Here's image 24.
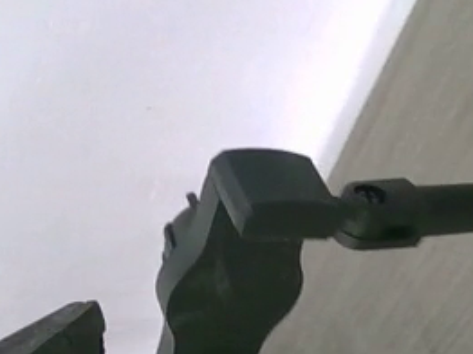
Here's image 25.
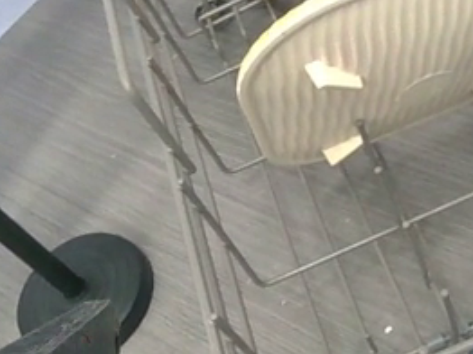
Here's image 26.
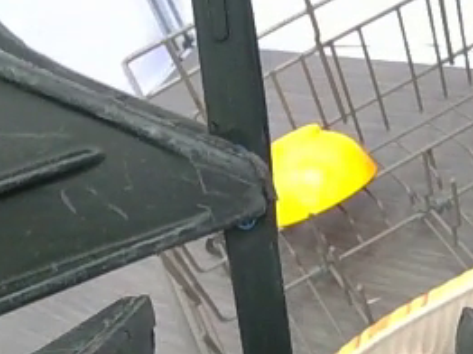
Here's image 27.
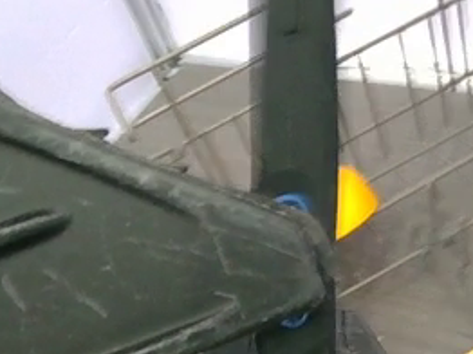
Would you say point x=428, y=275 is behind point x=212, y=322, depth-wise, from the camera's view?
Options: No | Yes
Yes

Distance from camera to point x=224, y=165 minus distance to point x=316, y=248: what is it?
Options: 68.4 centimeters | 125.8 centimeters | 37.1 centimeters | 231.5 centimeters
68.4 centimeters

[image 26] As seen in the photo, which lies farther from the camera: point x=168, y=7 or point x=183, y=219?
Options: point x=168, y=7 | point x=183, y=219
point x=168, y=7

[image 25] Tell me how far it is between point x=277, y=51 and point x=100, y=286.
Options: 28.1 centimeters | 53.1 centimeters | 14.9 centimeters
28.1 centimeters

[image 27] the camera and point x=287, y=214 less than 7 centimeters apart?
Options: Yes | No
No

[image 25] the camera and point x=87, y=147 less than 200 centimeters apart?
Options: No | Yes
Yes

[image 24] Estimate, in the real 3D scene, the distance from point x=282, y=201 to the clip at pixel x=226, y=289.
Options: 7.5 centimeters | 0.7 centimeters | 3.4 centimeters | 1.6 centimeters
3.4 centimeters

